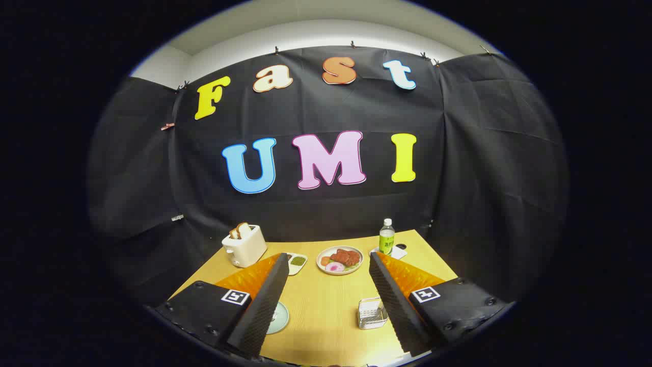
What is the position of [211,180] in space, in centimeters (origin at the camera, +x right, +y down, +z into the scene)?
(-75.6, -7.4, 87.2)

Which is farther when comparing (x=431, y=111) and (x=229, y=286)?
(x=431, y=111)

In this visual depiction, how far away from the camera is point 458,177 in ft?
2.624

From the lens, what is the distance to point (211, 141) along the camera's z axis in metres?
0.815

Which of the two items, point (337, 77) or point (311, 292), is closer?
point (311, 292)

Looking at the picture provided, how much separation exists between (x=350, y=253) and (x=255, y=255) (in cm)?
45.6

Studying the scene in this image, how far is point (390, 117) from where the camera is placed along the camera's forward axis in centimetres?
82.1

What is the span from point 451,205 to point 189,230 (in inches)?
72.10

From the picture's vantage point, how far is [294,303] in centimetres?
44.2

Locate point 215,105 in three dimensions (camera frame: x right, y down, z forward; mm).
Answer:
(-754, -641, 759)

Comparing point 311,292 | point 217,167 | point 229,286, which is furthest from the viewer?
point 217,167

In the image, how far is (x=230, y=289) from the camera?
72mm

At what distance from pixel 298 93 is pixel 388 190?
2.697ft

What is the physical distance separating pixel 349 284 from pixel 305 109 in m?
0.964

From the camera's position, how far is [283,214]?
3.065 ft

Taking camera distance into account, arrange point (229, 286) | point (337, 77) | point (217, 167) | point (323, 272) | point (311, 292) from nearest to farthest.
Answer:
point (229, 286) → point (311, 292) → point (323, 272) → point (337, 77) → point (217, 167)

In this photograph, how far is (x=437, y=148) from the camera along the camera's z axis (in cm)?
86.9

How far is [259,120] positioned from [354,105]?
0.535 m

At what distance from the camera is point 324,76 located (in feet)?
2.462

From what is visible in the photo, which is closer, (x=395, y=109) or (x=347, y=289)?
(x=347, y=289)

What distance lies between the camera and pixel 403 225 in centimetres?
98.5

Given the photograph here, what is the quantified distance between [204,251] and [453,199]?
1.778 metres

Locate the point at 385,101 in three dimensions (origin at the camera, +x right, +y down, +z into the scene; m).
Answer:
(0.322, -0.586, 0.797)
